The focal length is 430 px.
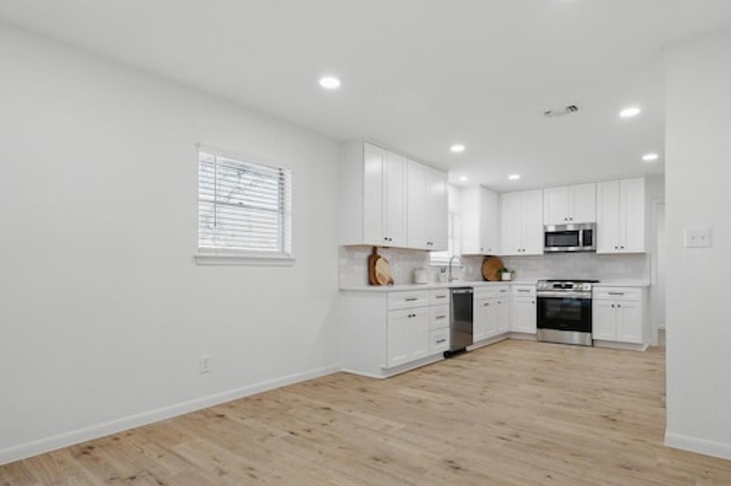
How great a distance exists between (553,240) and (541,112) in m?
3.46

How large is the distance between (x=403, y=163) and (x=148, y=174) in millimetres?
2821

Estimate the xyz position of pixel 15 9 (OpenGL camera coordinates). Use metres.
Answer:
(-1.88, 1.25, -2.49)

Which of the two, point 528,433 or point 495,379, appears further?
point 495,379

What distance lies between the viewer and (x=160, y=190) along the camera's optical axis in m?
3.20

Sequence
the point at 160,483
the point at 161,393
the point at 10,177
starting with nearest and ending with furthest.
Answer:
the point at 160,483
the point at 10,177
the point at 161,393

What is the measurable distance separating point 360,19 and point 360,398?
9.07 feet

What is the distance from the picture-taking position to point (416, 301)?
184 inches

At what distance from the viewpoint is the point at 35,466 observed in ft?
7.79

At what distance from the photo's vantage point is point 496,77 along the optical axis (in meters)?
3.10

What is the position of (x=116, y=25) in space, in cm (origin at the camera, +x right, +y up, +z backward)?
(-142, 124, -261)

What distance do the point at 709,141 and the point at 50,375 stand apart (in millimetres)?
4091

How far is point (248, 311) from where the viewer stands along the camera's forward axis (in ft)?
12.1

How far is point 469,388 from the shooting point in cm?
383

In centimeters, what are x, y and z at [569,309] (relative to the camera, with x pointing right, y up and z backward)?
(301, -99, -613)

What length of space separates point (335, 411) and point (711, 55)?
333cm

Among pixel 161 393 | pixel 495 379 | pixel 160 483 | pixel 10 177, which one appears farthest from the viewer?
pixel 495 379

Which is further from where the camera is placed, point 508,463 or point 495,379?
point 495,379

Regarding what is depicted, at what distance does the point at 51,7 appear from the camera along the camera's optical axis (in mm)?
2471

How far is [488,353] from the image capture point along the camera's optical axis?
551cm

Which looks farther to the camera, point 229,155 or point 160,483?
point 229,155

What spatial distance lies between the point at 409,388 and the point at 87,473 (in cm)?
246

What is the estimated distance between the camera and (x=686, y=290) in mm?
2400
